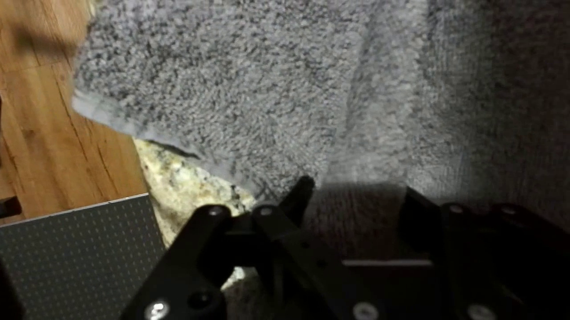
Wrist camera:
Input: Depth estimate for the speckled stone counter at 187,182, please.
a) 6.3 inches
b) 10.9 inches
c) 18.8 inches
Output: a
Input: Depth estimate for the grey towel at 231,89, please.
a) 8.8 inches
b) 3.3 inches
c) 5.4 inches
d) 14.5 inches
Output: c
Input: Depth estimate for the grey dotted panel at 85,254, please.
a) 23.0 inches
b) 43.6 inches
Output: b
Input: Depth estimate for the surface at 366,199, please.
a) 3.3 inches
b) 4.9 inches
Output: b
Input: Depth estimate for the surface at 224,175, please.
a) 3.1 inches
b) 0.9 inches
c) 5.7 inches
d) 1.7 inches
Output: c
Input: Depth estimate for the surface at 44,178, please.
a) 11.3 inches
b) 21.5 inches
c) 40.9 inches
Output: c
